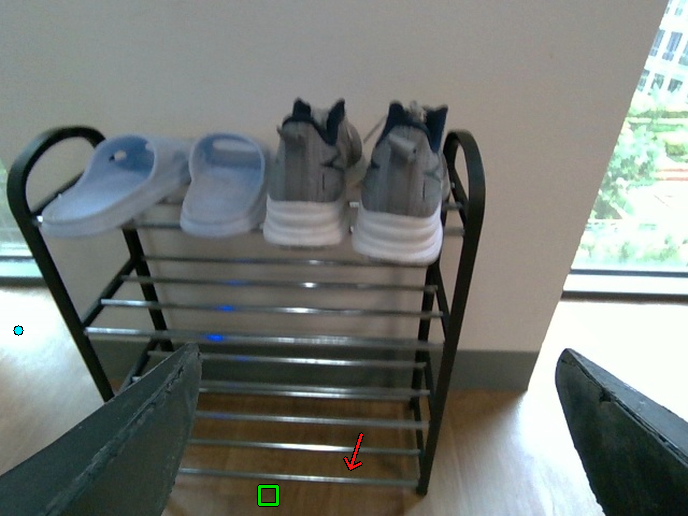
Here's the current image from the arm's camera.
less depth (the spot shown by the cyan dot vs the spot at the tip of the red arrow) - The spot at the tip of the red arrow
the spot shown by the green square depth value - 26.7in
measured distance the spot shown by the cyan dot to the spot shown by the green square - 29.7in
